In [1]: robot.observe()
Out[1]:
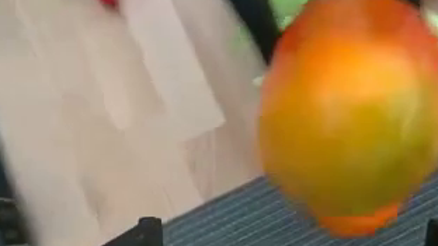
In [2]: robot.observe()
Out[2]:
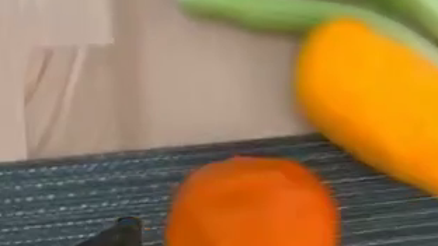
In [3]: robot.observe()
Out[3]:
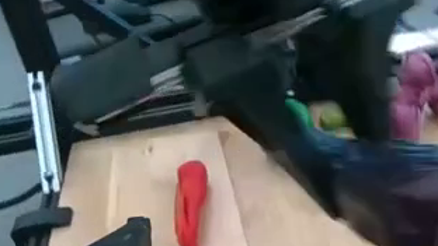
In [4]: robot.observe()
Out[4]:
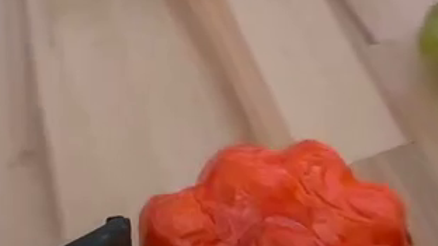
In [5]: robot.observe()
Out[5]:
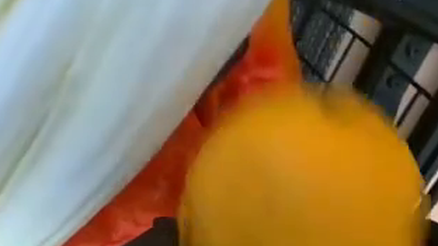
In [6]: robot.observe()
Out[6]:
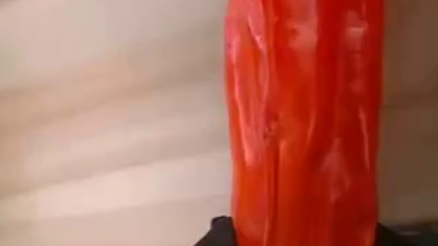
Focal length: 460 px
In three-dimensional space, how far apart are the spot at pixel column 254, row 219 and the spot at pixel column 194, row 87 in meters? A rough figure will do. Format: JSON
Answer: {"value_m": 0.06}
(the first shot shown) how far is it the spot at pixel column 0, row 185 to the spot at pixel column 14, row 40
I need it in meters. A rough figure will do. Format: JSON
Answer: {"value_m": 0.14}
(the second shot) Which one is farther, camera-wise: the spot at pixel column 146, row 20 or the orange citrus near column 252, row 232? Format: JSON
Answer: {"value": "spot at pixel column 146, row 20"}
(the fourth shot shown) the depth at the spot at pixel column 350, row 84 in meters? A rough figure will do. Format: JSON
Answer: {"value_m": 0.19}
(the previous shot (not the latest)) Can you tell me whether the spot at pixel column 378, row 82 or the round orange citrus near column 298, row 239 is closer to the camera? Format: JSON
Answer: {"value": "round orange citrus near column 298, row 239"}
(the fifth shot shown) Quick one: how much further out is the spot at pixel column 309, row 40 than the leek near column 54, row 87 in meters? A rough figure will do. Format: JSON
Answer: {"value_m": 0.17}
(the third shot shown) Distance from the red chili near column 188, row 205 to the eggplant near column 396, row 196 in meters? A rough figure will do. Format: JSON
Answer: {"value_m": 0.33}
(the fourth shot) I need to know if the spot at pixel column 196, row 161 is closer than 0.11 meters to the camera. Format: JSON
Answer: {"value": false}
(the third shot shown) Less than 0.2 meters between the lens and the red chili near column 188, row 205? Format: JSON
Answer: {"value": false}
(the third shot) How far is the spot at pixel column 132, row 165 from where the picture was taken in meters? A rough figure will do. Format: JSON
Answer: {"value_m": 0.57}
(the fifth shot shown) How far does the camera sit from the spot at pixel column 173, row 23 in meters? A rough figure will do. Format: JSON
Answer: {"value_m": 0.08}
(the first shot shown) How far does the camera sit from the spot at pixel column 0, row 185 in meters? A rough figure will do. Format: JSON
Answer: {"value_m": 0.41}
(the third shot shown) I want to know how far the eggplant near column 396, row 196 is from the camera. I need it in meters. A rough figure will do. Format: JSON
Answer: {"value_m": 0.14}
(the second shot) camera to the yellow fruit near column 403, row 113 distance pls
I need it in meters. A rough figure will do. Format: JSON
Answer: {"value_m": 0.20}
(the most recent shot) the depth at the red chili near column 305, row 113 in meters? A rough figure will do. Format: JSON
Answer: {"value_m": 0.08}
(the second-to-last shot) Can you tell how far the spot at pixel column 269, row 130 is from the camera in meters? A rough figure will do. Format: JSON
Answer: {"value_m": 0.10}
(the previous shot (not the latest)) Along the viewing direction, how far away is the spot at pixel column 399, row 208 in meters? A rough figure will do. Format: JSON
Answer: {"value_m": 0.10}
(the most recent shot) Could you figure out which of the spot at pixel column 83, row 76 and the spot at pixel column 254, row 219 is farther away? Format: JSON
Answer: {"value": "spot at pixel column 83, row 76"}
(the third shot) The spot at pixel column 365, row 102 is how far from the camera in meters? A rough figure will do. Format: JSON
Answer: {"value_m": 0.19}
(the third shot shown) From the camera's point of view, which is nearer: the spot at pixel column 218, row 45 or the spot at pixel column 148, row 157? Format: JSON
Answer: {"value": "spot at pixel column 218, row 45"}
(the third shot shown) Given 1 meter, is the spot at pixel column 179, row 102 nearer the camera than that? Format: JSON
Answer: {"value": true}
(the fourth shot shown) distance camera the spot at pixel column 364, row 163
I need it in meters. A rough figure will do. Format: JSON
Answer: {"value_m": 0.17}
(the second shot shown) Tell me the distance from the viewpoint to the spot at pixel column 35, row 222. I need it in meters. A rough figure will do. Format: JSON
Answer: {"value_m": 0.23}
